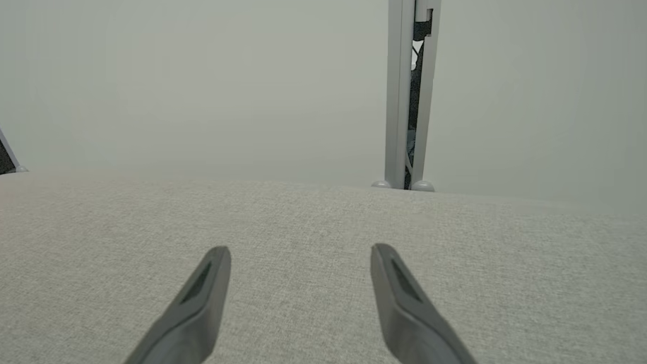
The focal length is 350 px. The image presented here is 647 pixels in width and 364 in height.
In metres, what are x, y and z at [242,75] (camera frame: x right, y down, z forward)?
(-0.144, -0.187, 0.616)

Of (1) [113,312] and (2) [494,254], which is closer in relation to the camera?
(1) [113,312]

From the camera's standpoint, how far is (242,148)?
67.9 cm

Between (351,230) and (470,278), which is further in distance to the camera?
(351,230)

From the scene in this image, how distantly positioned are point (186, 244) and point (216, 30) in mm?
460

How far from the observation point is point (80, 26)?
644 mm

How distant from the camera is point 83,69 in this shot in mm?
687

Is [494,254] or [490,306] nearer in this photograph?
[490,306]

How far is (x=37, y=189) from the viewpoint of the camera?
15.81 inches

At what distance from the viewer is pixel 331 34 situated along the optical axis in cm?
55.4

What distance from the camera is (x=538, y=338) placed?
6.75 inches

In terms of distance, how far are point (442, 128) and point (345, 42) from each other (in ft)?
0.681

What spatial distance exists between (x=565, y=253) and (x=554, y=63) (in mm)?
372

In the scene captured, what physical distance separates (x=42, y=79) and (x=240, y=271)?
80.6 centimetres

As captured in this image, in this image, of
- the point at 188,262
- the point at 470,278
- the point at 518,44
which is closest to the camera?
the point at 470,278

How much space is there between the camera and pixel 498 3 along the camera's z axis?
488 mm

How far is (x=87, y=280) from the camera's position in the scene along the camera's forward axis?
0.224 meters

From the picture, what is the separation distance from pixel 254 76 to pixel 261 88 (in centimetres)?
2.3

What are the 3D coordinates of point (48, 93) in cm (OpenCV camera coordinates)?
(-61.9, -20.1, 73.5)

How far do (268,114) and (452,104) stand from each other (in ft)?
1.015

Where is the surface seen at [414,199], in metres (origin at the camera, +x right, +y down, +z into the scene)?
(0.081, 0.016, 0.322)

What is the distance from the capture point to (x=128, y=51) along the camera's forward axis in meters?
0.646

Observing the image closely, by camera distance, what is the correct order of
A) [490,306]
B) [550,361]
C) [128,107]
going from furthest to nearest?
[128,107], [490,306], [550,361]
